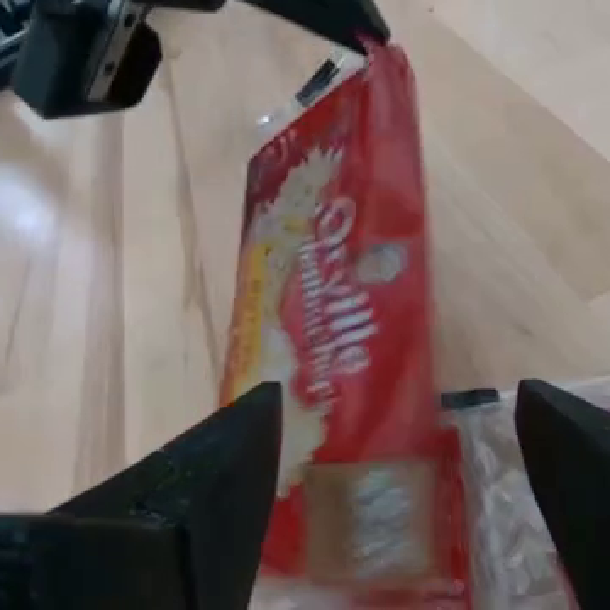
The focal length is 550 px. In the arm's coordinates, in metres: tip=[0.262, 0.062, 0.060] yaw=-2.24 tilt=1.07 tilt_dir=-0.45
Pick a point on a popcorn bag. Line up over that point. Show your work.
Popcorn bag: pixel (329, 329)
Spot straight below the gripper: (464, 500)
Error right in the image ≈ -0.020 m
Error up in the image ≈ 0.030 m
Image right, in the arm's axes = (cos(yaw), sin(yaw)) = (cos(-2.24), sin(-2.24)) = (-0.620, -0.784)
Image up, in the arm's axes = (-sin(yaw), cos(yaw)) = (0.784, -0.620)
Move = error right × image right + error up × image up = -0.020 × (-0.620, -0.784) + 0.030 × (0.784, -0.620) = (0.036, -0.003) m
Goal = tip + move = (0.262, 0.062) + (0.036, -0.003) = (0.298, 0.059) m
Distance to move = √(0.036² + (-0.003)²) = 0.036 m
Already lined up (within 0.02 m)? 0.036 ≥ 0.02, so no
